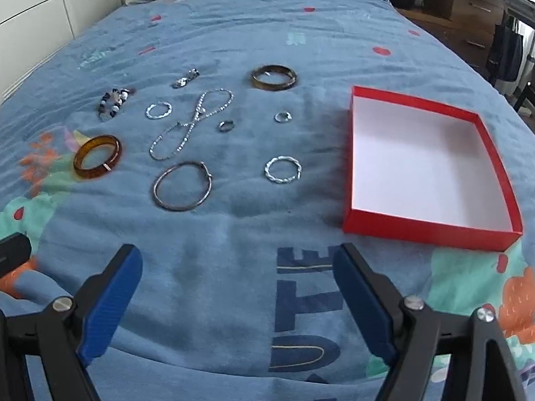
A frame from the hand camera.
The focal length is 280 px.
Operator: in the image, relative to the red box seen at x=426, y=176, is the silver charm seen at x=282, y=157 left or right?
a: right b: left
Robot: b: left
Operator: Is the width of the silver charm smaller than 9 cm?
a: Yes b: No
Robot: a: Yes
